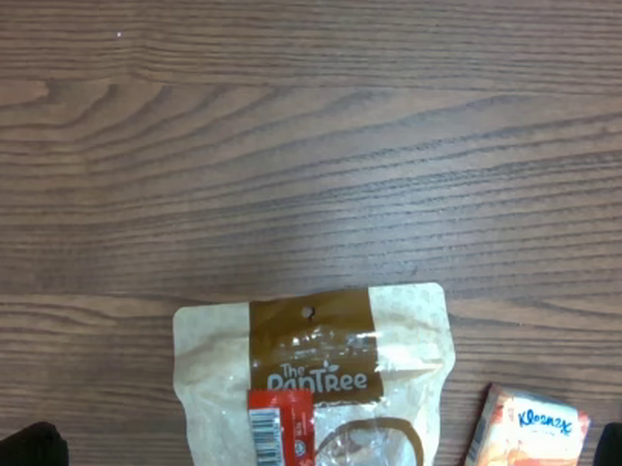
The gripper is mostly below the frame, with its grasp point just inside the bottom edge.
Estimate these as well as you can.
[INFO] sideways alignment to the orange kleenex pack seen at 531,430: Right: 11.3cm
[INFO] L/R of the red packet seen at 280,410 w.r.t. gripper: Left
[INFO] forward distance from fingertips along the gripper's pointing direction to the orange kleenex pack seen at 531,430: 13.0cm
[INFO] fingertips to the red packet seen at 280,410 along approach axis: 12.7cm
